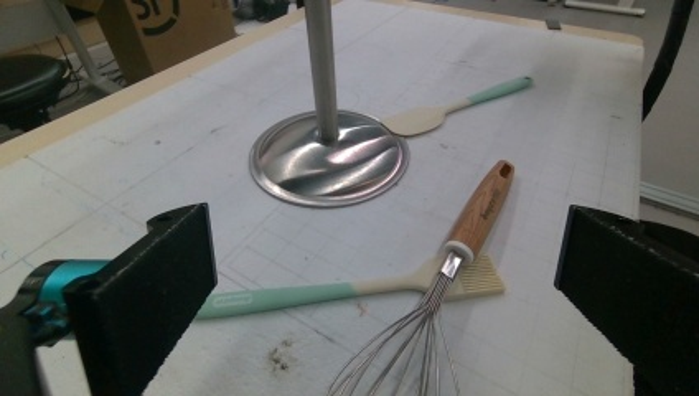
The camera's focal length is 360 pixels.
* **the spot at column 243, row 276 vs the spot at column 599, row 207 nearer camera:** the spot at column 243, row 276
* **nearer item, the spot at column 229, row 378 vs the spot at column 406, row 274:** the spot at column 229, row 378
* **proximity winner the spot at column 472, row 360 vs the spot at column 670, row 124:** the spot at column 472, row 360
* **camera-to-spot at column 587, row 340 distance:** 20.4 cm
